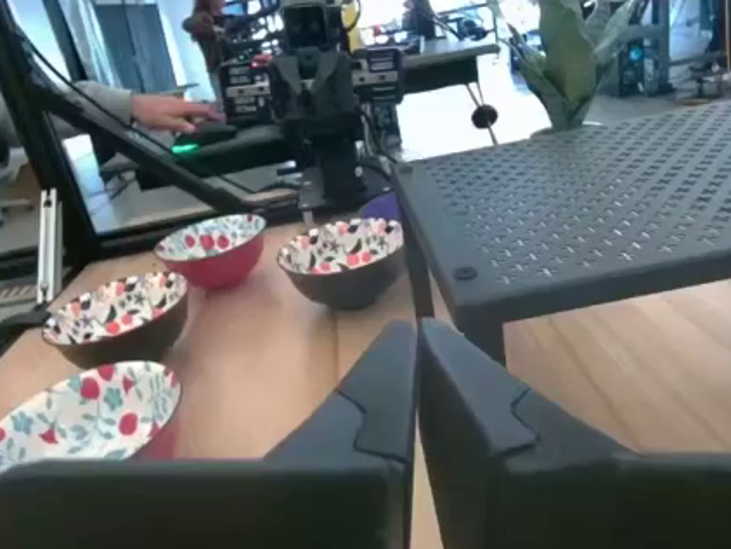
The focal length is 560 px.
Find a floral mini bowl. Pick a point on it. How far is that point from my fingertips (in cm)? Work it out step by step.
Where the fingertips would meet: pixel (418, 341), depth ≈ 10.9 cm
Floral mini bowl: pixel (130, 303), depth ≈ 52.0 cm
Ahead = object depth - fingertip depth = 52.0 - 10.9 = 41.1 cm
Right of the fingertips ≈ -22.7 cm
Down from the fingertips ≈ 3.5 cm
Distance = √(ahead² + right² + down²) = √(41.1² + (-22.7)² + 3.5²) = 47.1 cm
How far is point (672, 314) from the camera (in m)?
0.415
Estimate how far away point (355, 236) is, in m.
0.569
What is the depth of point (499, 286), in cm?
21.5
